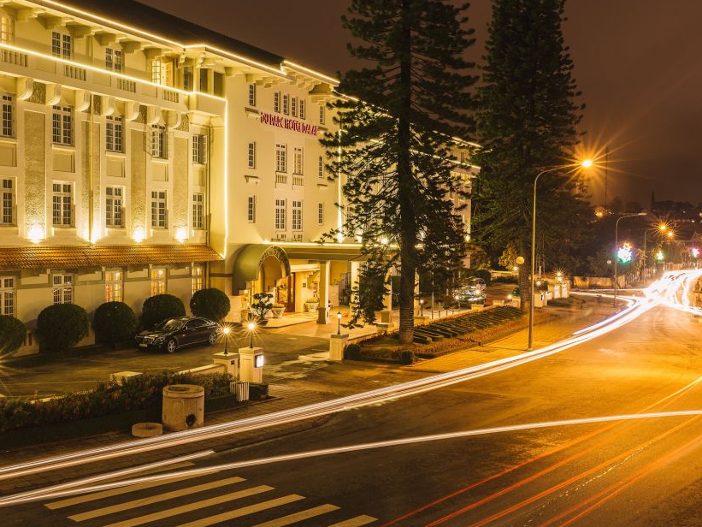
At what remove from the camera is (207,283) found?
124 feet

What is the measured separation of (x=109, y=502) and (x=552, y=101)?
44570 mm

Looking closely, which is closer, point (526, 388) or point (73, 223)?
point (526, 388)

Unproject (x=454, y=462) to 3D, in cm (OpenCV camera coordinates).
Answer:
(214, 411, 1458)

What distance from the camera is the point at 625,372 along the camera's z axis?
27.1m

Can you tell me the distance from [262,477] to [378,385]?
11.3 metres

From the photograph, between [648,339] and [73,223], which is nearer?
[73,223]

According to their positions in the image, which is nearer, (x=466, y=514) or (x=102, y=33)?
(x=466, y=514)

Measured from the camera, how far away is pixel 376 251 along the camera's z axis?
1296 inches

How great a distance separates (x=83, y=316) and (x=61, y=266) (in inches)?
85.1

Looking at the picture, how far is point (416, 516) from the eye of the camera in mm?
11283

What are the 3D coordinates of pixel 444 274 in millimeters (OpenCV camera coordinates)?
(4400, 505, 33296)

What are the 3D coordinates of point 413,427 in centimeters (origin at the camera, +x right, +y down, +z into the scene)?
(159, 418, 1800)

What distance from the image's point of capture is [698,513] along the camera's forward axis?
37.9 ft

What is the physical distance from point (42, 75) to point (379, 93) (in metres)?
14.2

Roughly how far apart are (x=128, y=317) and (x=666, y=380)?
21562 millimetres

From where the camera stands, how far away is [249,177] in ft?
130

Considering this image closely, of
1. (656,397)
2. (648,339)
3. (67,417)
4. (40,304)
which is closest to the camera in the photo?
(67,417)

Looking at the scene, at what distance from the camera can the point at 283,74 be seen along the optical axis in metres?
39.1

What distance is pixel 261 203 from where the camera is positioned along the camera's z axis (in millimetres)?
40715

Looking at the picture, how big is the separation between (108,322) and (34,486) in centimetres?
1762

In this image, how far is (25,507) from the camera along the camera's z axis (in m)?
11.7

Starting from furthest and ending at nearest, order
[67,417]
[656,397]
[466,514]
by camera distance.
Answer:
[656,397] > [67,417] > [466,514]
